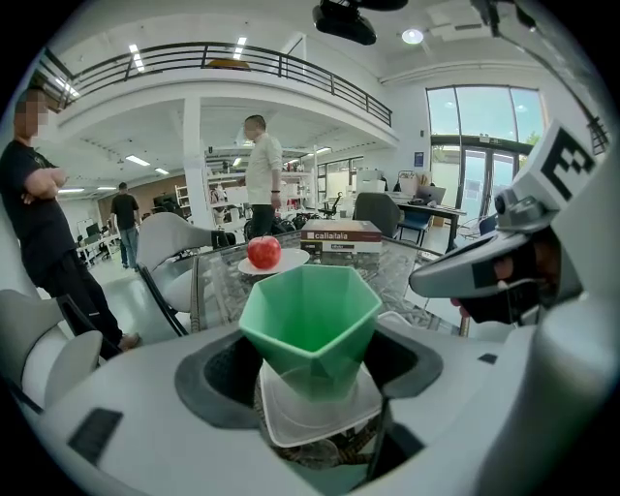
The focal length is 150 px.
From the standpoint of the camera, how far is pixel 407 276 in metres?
0.312

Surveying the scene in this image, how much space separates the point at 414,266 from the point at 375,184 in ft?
4.243

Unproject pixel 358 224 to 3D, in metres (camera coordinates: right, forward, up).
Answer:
(0.171, 0.490, 0.087)

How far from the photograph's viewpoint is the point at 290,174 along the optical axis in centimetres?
237.3

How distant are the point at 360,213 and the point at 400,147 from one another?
428.1cm

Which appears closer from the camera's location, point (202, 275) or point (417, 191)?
point (202, 275)

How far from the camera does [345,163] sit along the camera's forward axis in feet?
16.683

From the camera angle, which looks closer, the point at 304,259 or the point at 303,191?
the point at 304,259

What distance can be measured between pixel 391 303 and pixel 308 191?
9.436 feet

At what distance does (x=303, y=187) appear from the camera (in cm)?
269.4

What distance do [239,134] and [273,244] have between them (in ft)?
8.754

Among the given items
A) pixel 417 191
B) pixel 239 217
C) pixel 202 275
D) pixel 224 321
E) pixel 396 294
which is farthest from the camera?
pixel 239 217

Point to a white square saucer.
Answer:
(319,418)

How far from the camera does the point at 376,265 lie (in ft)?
1.193

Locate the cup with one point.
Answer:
(311,325)

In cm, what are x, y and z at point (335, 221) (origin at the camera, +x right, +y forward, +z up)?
(9.7, 53.4, 10.3)

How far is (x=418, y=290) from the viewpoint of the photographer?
119 mm

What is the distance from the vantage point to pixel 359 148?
447.8 cm

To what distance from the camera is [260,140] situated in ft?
3.810
